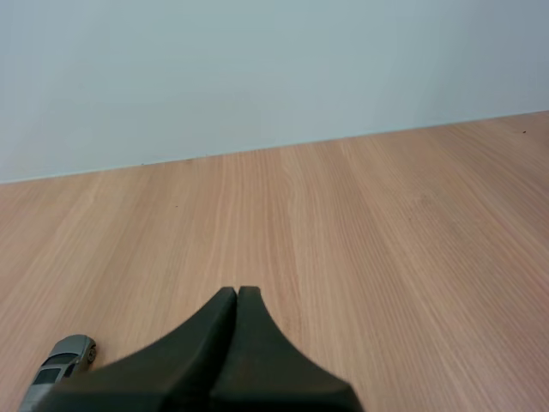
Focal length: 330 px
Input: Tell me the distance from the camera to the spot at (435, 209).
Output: 33.0 centimeters
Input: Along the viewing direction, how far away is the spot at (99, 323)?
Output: 26.5 centimeters
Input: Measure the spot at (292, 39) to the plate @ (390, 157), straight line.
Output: Not in the image
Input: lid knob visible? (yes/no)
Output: No
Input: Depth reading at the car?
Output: 21.4 centimeters
